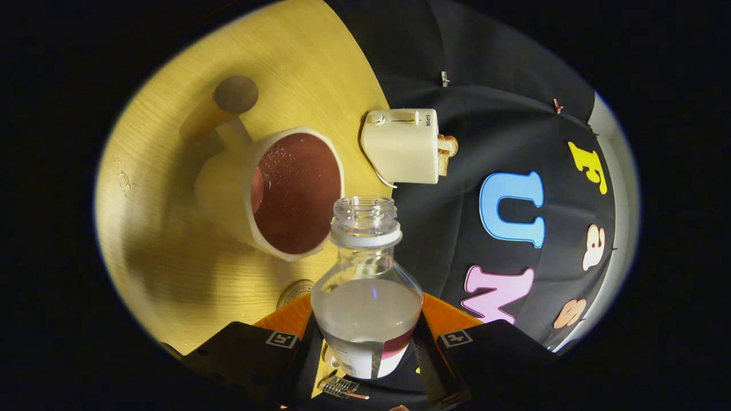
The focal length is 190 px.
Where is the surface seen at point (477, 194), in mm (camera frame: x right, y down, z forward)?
(391, -78, 599)

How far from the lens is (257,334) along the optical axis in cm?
6.0

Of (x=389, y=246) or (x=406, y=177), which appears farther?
(x=406, y=177)

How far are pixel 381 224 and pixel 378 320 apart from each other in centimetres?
5.6

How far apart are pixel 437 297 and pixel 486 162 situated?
23.99 inches

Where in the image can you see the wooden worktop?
[188, 240]

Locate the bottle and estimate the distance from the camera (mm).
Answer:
(366, 297), 85 mm

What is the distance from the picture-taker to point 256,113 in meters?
0.15

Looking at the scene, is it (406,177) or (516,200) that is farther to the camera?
(516,200)

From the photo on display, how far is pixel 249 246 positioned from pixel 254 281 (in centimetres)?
4.5

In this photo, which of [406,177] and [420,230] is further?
[420,230]

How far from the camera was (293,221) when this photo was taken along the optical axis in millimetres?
127

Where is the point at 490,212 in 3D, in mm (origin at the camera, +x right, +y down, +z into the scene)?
(429, -4, 571)

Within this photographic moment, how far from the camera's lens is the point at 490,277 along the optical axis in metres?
0.52

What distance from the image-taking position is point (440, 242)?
0.61 metres

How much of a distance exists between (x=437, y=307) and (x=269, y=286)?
0.599ft

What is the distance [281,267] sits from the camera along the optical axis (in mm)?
202

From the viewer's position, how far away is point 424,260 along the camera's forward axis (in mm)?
613

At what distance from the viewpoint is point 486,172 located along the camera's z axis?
1.976ft

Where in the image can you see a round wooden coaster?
(296,291)

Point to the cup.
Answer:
(273,191)

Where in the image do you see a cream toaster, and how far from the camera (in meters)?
(400, 145), 0.327 meters
